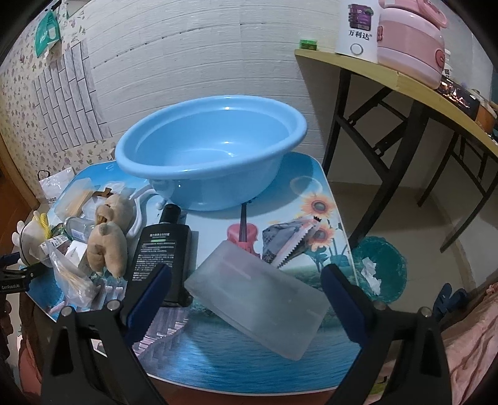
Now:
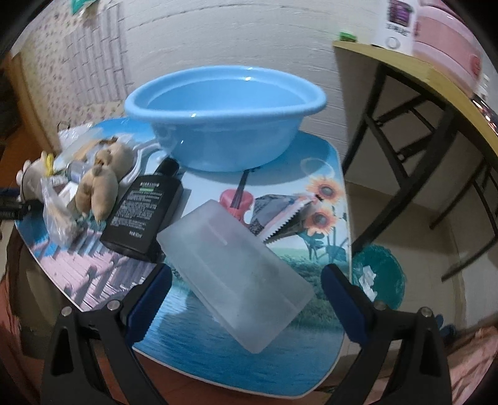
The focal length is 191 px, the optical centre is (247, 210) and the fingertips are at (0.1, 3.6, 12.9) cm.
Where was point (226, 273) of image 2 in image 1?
[257, 303]
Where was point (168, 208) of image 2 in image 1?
[185, 254]
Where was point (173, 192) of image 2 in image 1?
[185, 238]
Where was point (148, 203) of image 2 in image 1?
[165, 253]
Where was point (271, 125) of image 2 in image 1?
[263, 164]
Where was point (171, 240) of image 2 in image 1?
[198, 285]
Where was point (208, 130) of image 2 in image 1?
[204, 178]
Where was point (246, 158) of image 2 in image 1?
[242, 193]
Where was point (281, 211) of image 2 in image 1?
[289, 239]
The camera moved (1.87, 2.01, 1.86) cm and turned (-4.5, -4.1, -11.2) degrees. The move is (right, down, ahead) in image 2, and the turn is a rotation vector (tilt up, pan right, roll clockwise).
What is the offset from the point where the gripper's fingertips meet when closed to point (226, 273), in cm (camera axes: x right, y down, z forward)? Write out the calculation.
Match in image 1: (257, 303)
Lens distortion: small
With the camera's turn undone = (257, 303) rotated by (4.5, 4.1, 11.2) degrees = (254, 287)
Disparity in x = 254 - 226 = 28 px
Pixels from centre = 254 - 247 = 7 px
Depth = (focal length * move right - pixels from centre * move ahead) / disparity = (191 * 1.87 - 7 * 1.86) / 28 = (357.17 - 13.02) / 28 = 344.15 / 28 = 12.3 cm
Right of the camera ≈ -1.4 cm
Down from the camera ≈ 4.2 cm
From the fingertips = (right, down, depth) - fingertips = (-1.4, 4.2, 12.3) - (0.1, 3.6, 12.9) = (-1.5, 0.6, -0.6) cm
Between the fingers? yes
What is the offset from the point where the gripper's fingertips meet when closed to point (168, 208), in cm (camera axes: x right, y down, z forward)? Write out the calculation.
Match in image 1: (185, 254)
Lens distortion: small
With the camera's turn undone = (185, 254) rotated by (4.5, 4.1, 11.2) degrees = (195, 227)
Disparity in x = 195 - 168 = 27 px
Pixels from centre = 195 - 247 = -52 px
Depth = (focal length * move right - pixels from centre * move ahead) / disparity = (191 * 1.87 - (-52) * 1.86) / 27 = (357.17 - (-96.72)) / 27 = 453.89 / 27 = 16.8 cm
Right of the camera ≈ -7.4 cm
Down from the camera ≈ -0.2 cm
From the fingertips = (right, down, depth) - fingertips = (-7.4, -0.2, 16.8) - (0.1, 3.6, 12.9) = (-7.5, -3.8, 3.9) cm
Between the fingers? no
